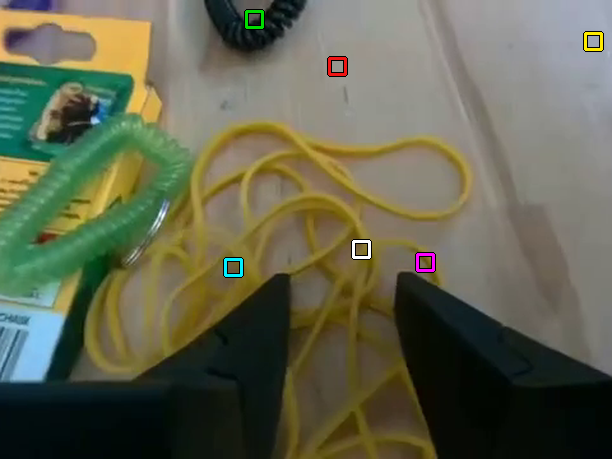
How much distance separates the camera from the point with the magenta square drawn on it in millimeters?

114 mm

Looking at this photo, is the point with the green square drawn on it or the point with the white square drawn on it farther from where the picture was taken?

The point with the green square drawn on it

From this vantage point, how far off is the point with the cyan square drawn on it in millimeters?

114 mm

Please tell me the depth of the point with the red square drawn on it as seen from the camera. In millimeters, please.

140 mm

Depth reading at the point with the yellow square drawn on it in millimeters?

138 mm

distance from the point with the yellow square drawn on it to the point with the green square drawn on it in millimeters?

116 mm

